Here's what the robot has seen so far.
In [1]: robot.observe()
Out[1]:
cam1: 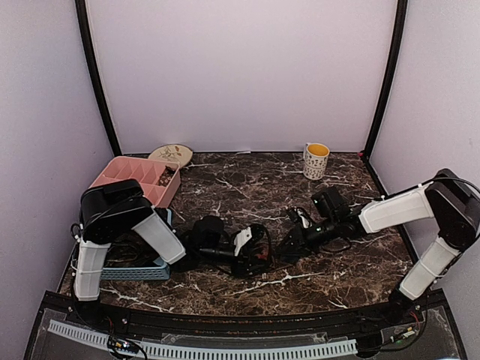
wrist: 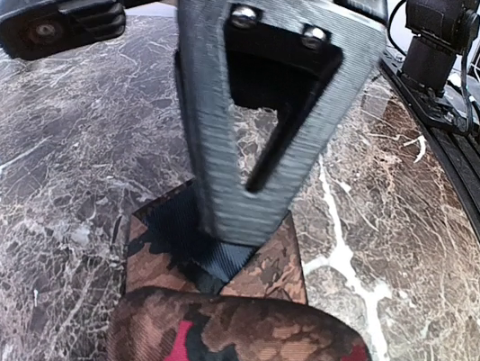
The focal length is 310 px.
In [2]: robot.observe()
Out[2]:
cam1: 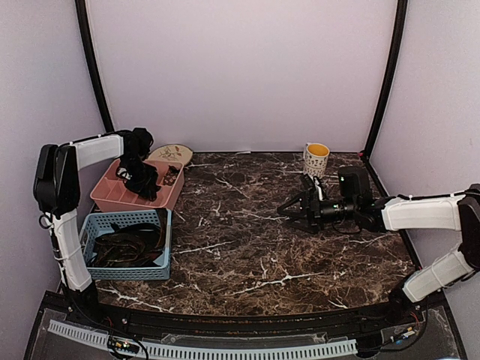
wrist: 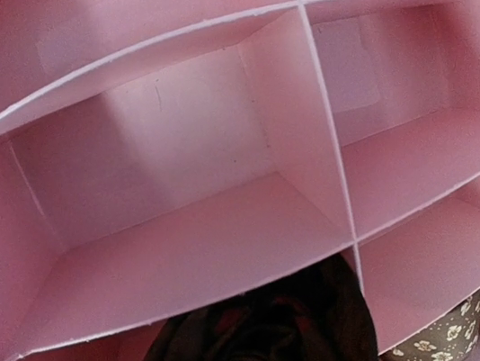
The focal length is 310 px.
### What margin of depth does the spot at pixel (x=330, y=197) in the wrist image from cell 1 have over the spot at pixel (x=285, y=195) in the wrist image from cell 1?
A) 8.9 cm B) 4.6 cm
A

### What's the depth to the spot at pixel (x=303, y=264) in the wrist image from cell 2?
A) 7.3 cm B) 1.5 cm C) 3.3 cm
A

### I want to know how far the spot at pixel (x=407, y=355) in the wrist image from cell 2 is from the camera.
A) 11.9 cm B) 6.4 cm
A

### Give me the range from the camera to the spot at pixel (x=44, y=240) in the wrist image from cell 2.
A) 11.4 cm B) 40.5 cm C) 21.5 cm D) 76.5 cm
A

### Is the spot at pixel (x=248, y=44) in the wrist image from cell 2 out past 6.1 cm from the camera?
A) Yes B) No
A

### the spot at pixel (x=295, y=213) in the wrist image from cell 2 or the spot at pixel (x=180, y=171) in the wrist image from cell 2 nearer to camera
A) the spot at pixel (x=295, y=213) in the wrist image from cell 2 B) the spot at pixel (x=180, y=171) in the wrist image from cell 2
A

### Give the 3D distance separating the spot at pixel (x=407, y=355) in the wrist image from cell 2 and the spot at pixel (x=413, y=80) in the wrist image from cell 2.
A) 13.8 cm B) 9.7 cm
A

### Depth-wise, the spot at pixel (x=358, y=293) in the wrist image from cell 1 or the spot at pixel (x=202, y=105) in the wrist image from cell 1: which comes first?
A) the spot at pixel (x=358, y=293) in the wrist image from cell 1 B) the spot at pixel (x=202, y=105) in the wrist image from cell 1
B

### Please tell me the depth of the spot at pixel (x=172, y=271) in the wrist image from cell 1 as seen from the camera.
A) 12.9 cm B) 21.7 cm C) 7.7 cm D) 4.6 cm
A

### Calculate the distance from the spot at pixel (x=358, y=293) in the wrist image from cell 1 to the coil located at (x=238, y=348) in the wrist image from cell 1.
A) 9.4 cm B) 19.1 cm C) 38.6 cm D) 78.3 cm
A

